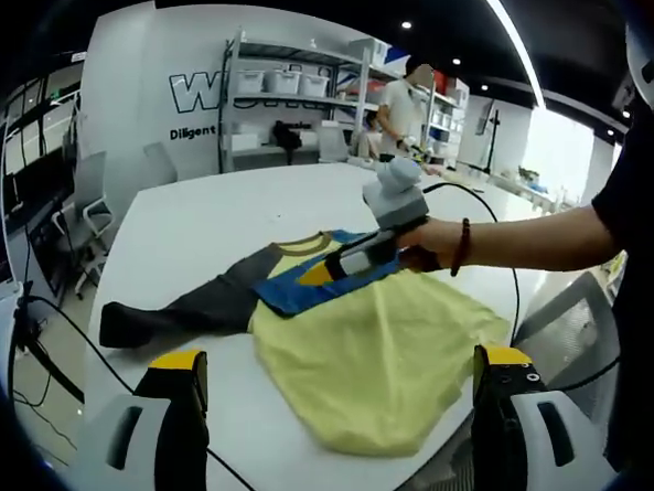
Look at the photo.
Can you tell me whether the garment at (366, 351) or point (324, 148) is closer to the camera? The garment at (366, 351)
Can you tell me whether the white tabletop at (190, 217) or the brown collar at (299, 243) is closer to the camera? The brown collar
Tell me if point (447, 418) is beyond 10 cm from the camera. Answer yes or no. Yes
